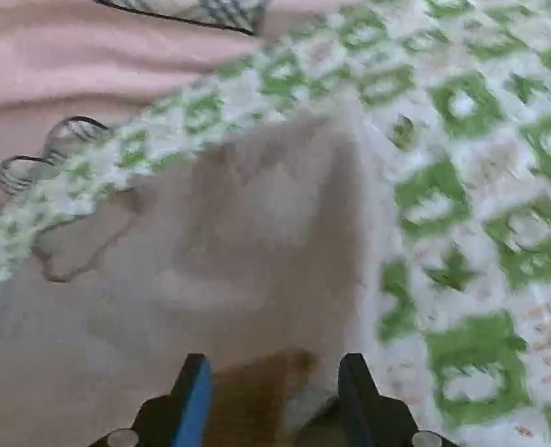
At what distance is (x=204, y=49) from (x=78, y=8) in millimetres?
143

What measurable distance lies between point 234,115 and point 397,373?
0.263 metres

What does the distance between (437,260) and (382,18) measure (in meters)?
0.237

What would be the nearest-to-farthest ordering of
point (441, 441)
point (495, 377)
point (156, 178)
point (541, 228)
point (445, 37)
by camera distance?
1. point (441, 441)
2. point (495, 377)
3. point (541, 228)
4. point (445, 37)
5. point (156, 178)

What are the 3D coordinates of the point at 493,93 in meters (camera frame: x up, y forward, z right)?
(0.081, 0.213, 0.131)

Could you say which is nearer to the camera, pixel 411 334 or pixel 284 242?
pixel 411 334

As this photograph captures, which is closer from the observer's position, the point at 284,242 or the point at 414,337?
the point at 414,337

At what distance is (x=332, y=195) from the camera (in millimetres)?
219

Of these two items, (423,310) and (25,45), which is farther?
(25,45)

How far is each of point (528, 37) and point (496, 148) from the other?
0.108 meters

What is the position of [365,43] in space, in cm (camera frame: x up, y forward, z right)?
(15.2, 31.2, 7.4)

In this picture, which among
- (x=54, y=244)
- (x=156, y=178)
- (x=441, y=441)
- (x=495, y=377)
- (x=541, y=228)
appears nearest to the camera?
(x=441, y=441)

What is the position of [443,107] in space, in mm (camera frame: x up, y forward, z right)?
(72, 225, 101)

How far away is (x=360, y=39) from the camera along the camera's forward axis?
31.6 cm

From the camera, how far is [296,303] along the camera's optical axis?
20.4 centimetres

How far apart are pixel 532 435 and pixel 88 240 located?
1.205 feet

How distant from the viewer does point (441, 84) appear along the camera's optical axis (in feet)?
0.763

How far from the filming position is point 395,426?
0.080 metres

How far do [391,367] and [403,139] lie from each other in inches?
5.23

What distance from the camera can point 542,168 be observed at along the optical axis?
0.175m

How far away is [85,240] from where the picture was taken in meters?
0.356

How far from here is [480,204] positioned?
187 millimetres

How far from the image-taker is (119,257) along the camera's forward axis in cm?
31.1
